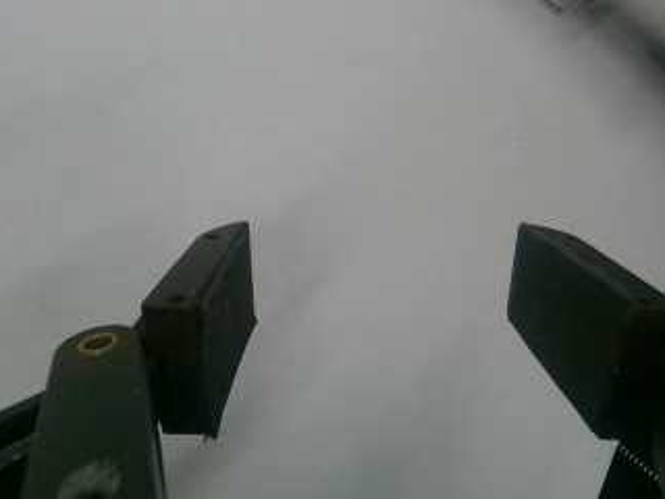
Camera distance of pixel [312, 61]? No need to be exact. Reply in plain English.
Seen from the camera, pixel [312, 61] lies at a depth of 0.21 m.
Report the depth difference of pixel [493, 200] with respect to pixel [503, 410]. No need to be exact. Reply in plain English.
Pixel [493, 200] is farther from the camera than pixel [503, 410] by 0.04 m.
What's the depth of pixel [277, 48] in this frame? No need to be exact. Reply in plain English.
In this image, the depth of pixel [277, 48] is roughly 0.21 m.
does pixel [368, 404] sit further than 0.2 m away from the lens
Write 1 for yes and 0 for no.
0
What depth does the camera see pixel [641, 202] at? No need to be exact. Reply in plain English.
Pixel [641, 202] sits 0.26 m from the camera.
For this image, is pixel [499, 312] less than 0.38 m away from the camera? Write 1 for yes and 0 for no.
1
